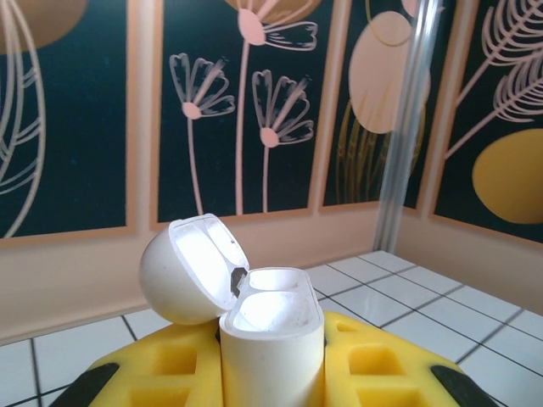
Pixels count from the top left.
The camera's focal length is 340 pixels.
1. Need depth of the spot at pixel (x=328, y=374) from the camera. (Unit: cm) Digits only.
6.3
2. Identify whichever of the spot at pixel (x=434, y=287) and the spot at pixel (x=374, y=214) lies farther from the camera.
spot at pixel (x=374, y=214)
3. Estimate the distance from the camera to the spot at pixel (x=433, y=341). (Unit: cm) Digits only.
46.4
